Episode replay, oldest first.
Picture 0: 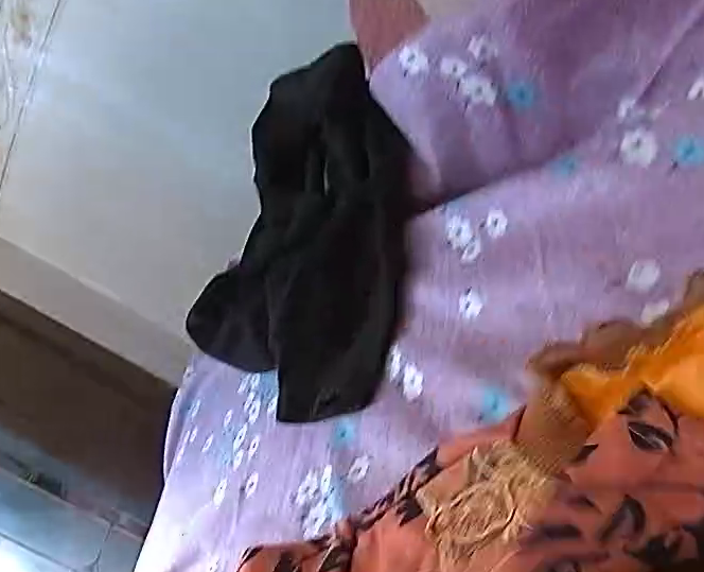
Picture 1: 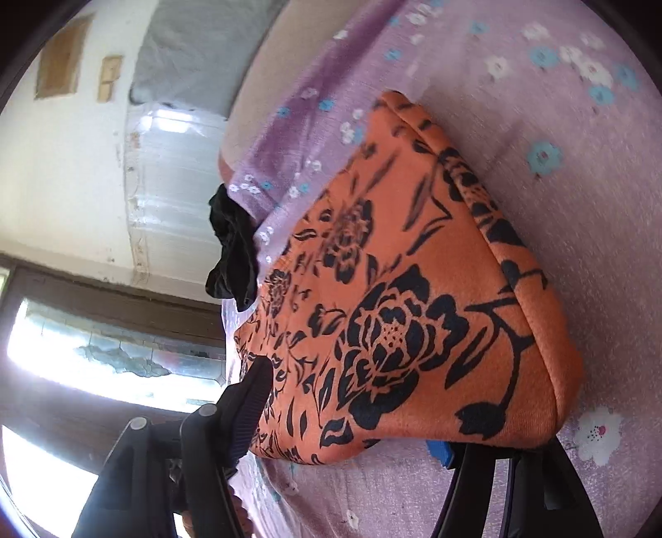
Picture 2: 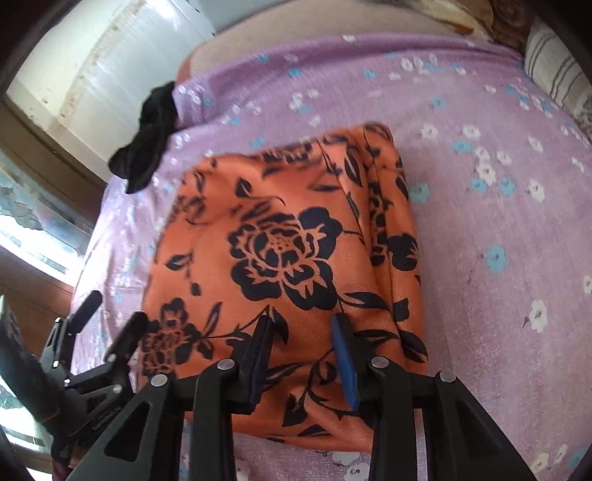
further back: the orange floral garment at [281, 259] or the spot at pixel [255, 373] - The orange floral garment at [281, 259]
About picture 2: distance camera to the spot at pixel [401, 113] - 218 millimeters
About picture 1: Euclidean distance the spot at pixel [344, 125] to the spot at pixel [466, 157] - 239 millimeters
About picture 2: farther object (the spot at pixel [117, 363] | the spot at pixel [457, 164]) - The spot at pixel [457, 164]
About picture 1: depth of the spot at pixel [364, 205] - 183 millimeters
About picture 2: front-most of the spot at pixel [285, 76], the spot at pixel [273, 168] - The spot at pixel [273, 168]
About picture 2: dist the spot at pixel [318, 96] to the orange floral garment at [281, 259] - 323 millimeters
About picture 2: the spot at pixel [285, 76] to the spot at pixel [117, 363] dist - 524 millimeters
